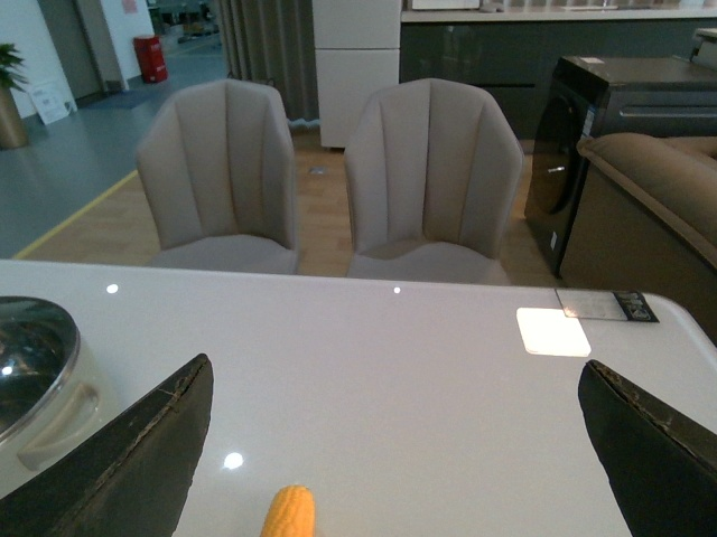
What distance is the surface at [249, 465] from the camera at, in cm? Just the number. 47.3
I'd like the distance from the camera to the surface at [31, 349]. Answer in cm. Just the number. 47.1
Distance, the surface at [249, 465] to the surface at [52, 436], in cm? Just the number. 18.8
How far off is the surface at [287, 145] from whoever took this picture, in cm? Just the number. 124.7
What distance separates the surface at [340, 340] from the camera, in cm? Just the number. 65.4
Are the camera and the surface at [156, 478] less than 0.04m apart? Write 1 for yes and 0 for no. 0
